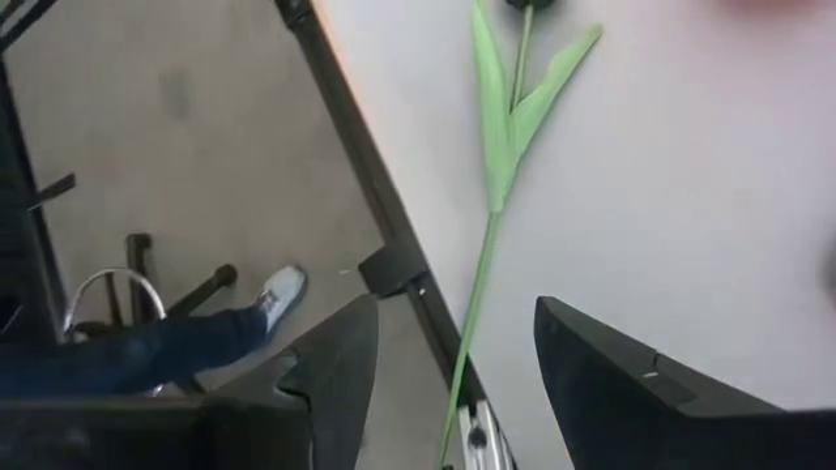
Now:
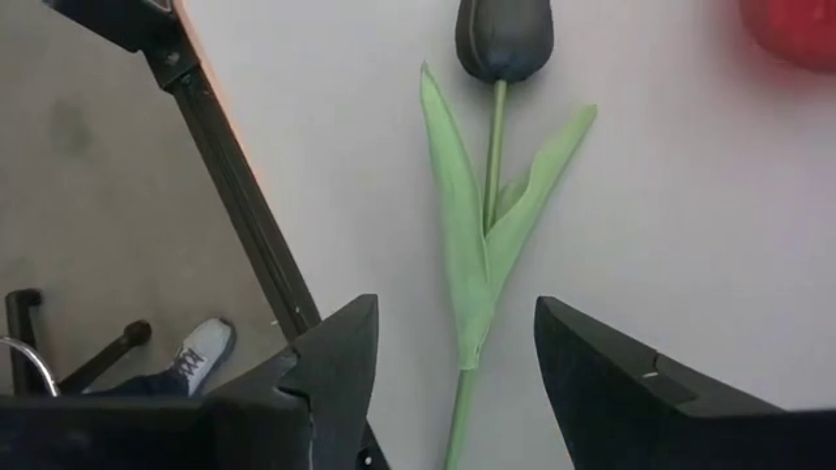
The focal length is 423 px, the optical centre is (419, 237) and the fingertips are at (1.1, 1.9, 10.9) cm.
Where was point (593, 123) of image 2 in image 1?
[600, 38]
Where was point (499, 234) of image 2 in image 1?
[522, 113]
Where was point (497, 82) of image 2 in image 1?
[526, 7]
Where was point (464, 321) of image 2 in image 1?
[493, 174]
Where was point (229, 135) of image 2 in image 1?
[334, 64]
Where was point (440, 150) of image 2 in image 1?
[481, 52]
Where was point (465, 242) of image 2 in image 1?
[496, 118]
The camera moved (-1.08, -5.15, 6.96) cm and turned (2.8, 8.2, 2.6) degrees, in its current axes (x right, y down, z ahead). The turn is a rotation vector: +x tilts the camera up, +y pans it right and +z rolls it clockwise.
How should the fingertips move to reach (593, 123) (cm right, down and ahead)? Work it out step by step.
Match in image 1: (600, 38)
Lens distortion: small
Corrected for the turn = (600, 38) rotated by (-2.8, -8.2, -2.6) degrees = (521, 65)
Disparity in x = 521 − 593 = -72 px
Pixels from centre = 521 − 419 = 102 px
Depth = (focal length × move right − pixels from centre × move ahead) ÷ disparity = (423 × (-1.08) − 102 × 6.96) ÷ (-72) = (-456.84 − 709.92) ÷ (-72) = -1166.76 ÷ (-72) = 16.2 cm
Right of the camera = (x − centre x) × depth ÷ focal length = (593 − 419) × 16.2 ÷ 423 = 6.7 cm
Down from the camera = (y − centre y) × depth ÷ focal length = (123 − 237) × 16.2 ÷ 423 = -4.4 cm
Offset = (right, down, depth) − fingertips = (6.7, -4.4, 16.2) − (1.1, 1.9, 10.9) = (5.6, -6.3, 5.3) cm
Between the fingers? no
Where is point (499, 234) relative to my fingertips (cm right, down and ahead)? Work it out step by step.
Match in image 1: (522, 113)
Lens distortion: small
Corrected for the turn = (522, 113) rotated by (-2.8, -8.2, -2.6) degrees = (454, 135)
Disparity in y = 135 − 234 = -99 px
Pixels from centre = 135 − 237 = -102 px
Depth = (focal length × move down − pixels from centre × move ahead) ÷ disparity = (423 × (-5.15) − (-102) × 6.96) ÷ (-99) = (-2178.45 − (-709.92)) ÷ (-99) = -1468.53 ÷ (-99) = 14.8 cm
Right of the camera = (x − centre x) × depth ÷ focal length = (499 − 419) × 14.8 ÷ 423 = 2.8 cm
Down from the camera = (y − centre y) × depth ÷ focal length = (234 − 237) × 14.8 ÷ 423 = -0.1 cm
Offset = (right, down, depth) − fingertips = (2.8, -0.1, 14.8) − (1.1, 1.9, 10.9) = (1.7, -2.0, 3.9) cm
Between the fingers? no
